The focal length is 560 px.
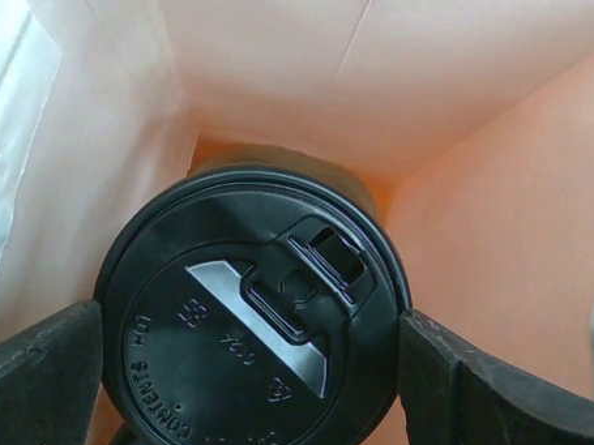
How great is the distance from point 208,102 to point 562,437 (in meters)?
0.20

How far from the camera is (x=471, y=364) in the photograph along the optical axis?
3.86 inches

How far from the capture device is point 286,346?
14.0 cm

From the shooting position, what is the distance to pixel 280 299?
14.1 centimetres

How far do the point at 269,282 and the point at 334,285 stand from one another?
0.02 meters

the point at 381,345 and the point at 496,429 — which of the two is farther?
the point at 381,345

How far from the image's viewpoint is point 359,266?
13.7 centimetres

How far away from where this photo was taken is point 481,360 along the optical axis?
102mm

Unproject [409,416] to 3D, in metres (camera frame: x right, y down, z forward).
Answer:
(0.026, 0.045, 0.129)

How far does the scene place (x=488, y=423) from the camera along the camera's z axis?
0.273ft

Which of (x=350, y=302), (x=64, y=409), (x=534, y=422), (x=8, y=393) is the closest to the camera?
(x=534, y=422)

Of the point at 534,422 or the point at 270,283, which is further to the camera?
the point at 270,283

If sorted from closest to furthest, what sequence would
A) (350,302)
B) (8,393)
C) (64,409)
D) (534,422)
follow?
1. (534,422)
2. (8,393)
3. (64,409)
4. (350,302)

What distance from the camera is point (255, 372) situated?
0.14 m

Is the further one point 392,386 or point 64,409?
point 392,386

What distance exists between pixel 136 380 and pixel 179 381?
0.037ft

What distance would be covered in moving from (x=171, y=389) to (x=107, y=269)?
3.5cm

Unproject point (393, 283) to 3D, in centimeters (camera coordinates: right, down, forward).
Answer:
(2.3, 1.5, 13.8)

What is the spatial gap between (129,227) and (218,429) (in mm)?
57

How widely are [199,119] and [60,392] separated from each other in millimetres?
158

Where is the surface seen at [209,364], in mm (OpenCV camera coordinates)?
(-22, 36, 141)

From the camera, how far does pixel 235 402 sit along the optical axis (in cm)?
14.0

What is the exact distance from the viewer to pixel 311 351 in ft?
0.46
